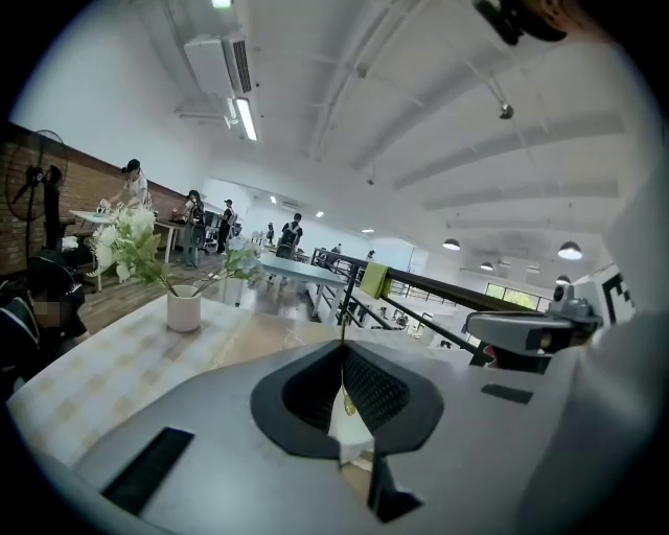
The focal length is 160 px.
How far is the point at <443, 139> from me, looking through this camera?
1.84 meters
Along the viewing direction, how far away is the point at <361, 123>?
2.10 meters
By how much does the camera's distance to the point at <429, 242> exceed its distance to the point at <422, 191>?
0.90 meters
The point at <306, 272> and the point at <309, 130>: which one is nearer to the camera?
the point at <306, 272>
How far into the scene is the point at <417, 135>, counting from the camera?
1.98 meters
